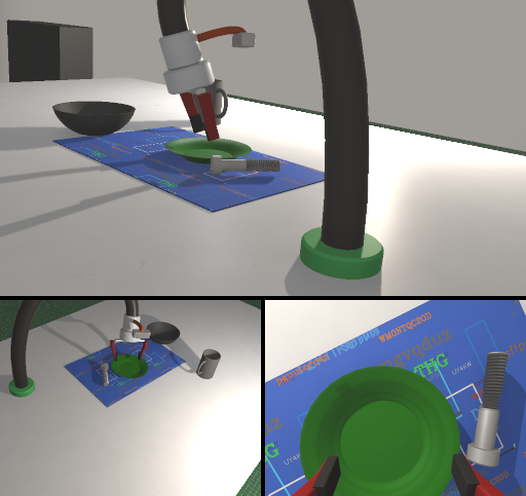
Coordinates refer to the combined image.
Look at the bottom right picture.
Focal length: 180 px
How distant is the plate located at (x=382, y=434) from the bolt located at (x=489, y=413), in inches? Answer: 4.3 inches
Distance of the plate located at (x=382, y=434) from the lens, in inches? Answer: 7.6 inches
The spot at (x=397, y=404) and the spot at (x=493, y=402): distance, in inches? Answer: 3.8 inches
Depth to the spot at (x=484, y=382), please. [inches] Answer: 7.7 inches
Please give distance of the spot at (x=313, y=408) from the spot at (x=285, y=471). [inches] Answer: 3.1 inches
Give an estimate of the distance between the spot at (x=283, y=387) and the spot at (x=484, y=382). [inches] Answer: 8.1 inches
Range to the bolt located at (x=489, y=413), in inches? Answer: 7.2 inches
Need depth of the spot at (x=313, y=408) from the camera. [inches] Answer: 6.7 inches
